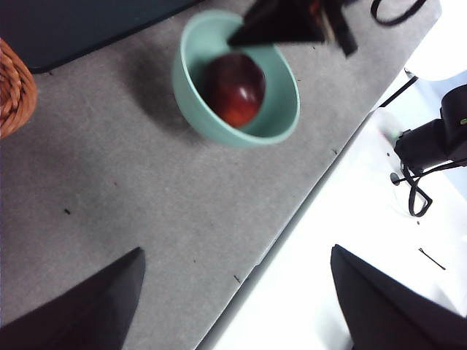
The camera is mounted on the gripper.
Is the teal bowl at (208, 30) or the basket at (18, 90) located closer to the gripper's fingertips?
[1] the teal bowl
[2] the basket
[2]
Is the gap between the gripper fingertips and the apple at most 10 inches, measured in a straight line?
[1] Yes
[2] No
[1]
